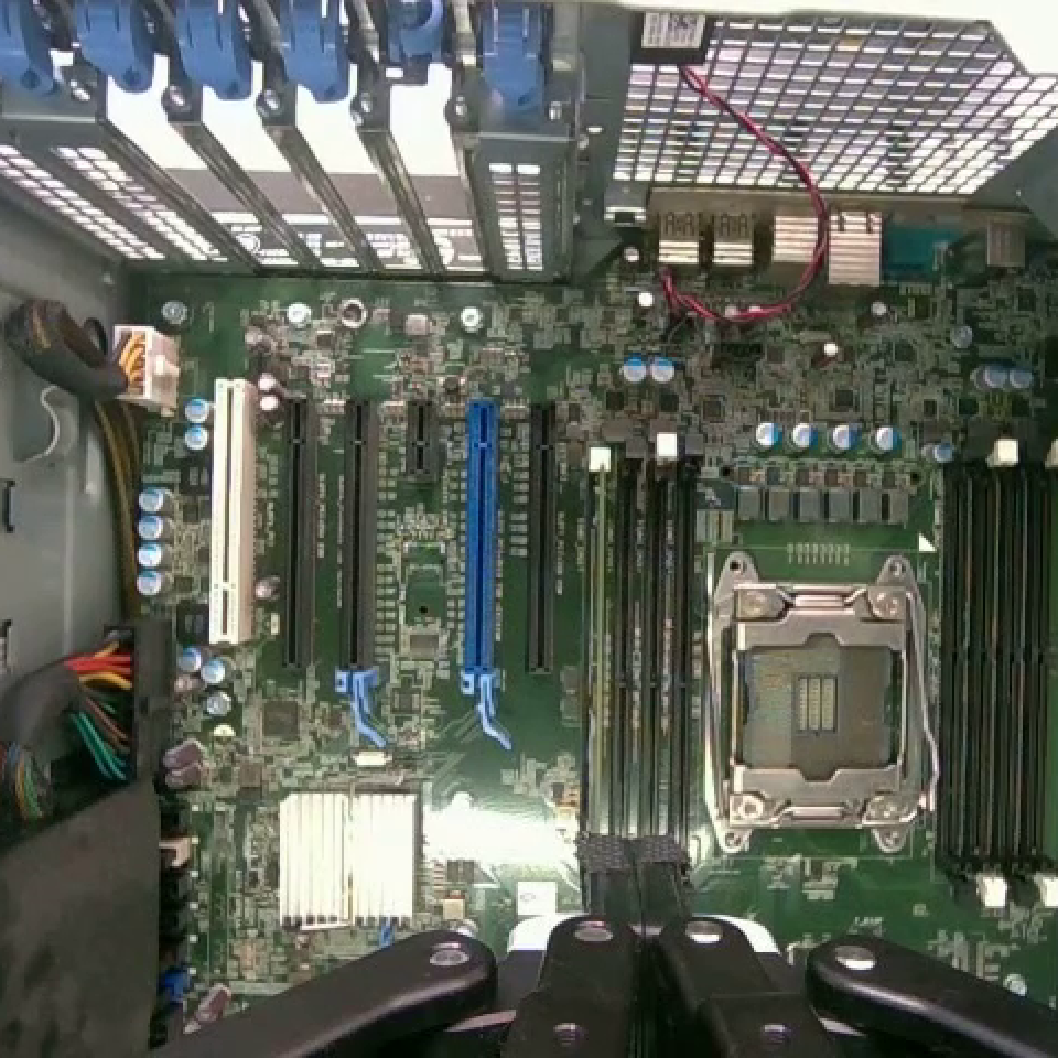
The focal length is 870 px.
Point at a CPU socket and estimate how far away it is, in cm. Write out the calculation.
Location: (821, 721)
Edges: (819, 585), (819, 827)
Size in pixels = 827 - 585 = 242 px
Physical size ~ 8.4 cm
Distance from the camera = focal length * physical size / size in pixels = 870 * 8.4 / 242 = 30.2 cm
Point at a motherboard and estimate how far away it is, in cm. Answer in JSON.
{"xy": [523, 571], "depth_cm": 29.8}
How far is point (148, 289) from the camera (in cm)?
29.4
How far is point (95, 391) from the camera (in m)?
0.243
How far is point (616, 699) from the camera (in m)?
0.297
